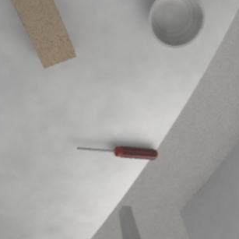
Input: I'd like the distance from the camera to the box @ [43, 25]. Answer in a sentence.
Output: I'd estimate 31.5 cm.
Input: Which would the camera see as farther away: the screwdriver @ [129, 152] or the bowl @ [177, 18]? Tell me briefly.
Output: the screwdriver
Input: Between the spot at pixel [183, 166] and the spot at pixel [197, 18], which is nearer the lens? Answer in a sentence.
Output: The spot at pixel [197, 18] is closer.
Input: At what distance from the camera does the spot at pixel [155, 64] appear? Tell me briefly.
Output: 40.8 cm or so.
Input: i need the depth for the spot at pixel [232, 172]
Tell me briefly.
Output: Depth: 178.9 cm.
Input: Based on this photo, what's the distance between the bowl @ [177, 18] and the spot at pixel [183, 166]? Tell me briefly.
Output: Close to 155.3 cm.
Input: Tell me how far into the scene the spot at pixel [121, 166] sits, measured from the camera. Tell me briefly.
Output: Approximately 51.0 cm.
